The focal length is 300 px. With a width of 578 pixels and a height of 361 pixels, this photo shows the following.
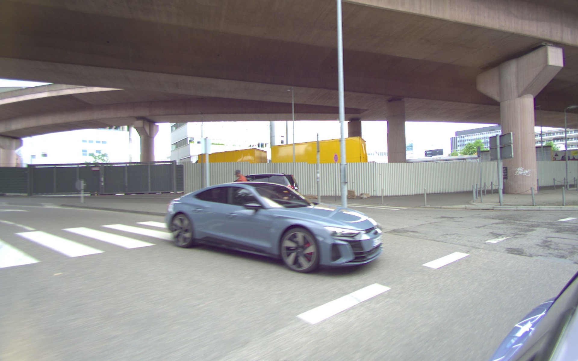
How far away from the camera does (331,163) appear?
22.9 m

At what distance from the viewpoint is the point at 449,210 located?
45.0 ft

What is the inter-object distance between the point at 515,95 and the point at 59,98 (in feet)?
166

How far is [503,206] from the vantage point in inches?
561

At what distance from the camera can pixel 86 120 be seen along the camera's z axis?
4268cm

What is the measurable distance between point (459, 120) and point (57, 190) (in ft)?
164

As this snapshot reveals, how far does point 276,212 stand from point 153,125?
140ft

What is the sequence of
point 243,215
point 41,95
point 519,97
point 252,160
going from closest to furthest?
point 243,215 < point 519,97 < point 252,160 < point 41,95

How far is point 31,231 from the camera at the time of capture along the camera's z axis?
8.10 meters

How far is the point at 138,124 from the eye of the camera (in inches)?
1590

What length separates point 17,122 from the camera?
46.6 meters

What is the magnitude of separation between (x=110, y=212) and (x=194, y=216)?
846cm

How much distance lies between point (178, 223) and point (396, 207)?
11.5 meters

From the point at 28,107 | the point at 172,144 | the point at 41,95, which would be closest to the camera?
the point at 41,95

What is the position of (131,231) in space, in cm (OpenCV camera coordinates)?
(-409, 140, 795)

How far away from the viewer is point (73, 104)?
41881mm

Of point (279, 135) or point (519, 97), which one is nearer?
point (519, 97)

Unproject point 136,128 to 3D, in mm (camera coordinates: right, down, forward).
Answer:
(-20278, -6413, 40778)

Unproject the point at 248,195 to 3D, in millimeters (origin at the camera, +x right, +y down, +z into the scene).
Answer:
(-714, 335, 5816)

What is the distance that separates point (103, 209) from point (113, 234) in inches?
288

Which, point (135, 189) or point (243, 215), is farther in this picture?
point (135, 189)

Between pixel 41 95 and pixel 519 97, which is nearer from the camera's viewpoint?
pixel 519 97

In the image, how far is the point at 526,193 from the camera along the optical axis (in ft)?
67.6
